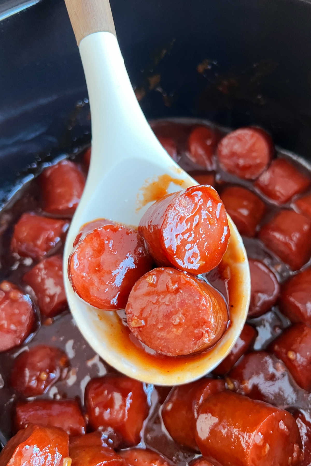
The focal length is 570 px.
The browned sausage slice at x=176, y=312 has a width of 2.6 cm.
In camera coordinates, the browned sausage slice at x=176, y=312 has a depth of 17.4 cm.
